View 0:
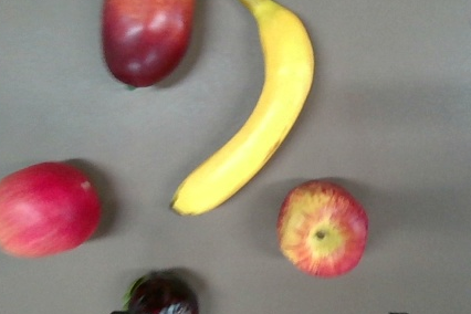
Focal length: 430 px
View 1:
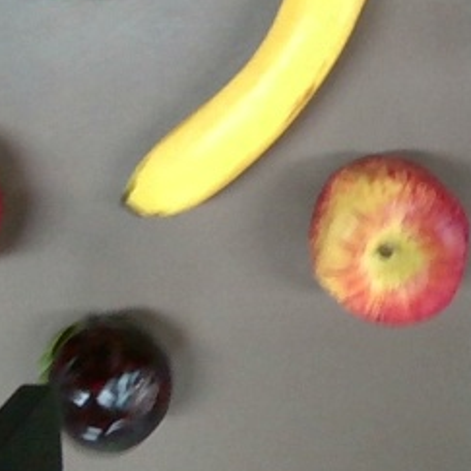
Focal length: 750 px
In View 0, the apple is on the right.
